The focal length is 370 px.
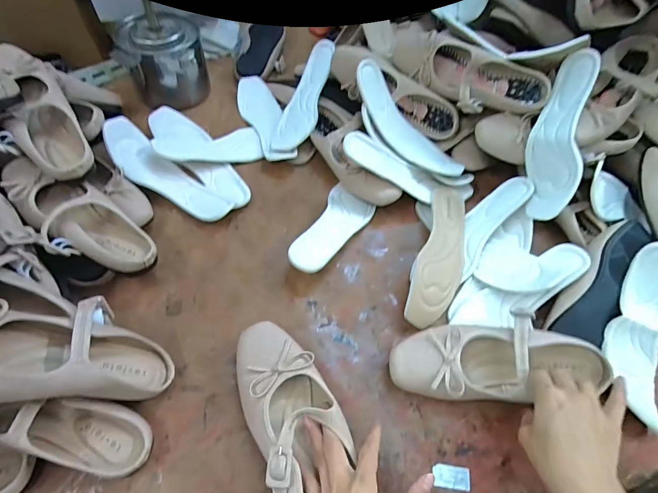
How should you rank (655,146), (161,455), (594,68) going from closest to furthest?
(161,455), (594,68), (655,146)

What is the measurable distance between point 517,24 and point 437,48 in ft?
0.472

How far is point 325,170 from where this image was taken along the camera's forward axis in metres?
0.625

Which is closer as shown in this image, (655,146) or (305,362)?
(305,362)

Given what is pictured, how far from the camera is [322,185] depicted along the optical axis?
61.0 cm

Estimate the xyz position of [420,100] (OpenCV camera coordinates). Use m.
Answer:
(0.156, -0.249, 0.635)

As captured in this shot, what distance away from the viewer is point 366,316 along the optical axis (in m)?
0.499

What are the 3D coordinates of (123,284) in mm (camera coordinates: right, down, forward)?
(-276, 51, 502)

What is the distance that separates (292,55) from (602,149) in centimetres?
66.1

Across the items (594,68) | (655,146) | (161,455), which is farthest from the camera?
(655,146)

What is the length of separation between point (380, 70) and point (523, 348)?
0.454 metres

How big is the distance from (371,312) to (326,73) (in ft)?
1.433

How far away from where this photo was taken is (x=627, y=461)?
419 millimetres

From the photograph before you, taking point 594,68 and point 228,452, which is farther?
point 594,68

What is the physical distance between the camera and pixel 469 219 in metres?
0.565

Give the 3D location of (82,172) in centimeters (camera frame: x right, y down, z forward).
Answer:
(-31.1, -9.3, 47.1)

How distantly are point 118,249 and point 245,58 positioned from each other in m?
0.480

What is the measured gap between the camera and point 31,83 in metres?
0.515

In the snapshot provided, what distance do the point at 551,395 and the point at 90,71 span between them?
892mm

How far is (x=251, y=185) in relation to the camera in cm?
60.2

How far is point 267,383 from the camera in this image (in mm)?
406

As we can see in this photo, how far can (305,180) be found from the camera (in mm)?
614

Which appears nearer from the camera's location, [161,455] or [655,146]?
[161,455]
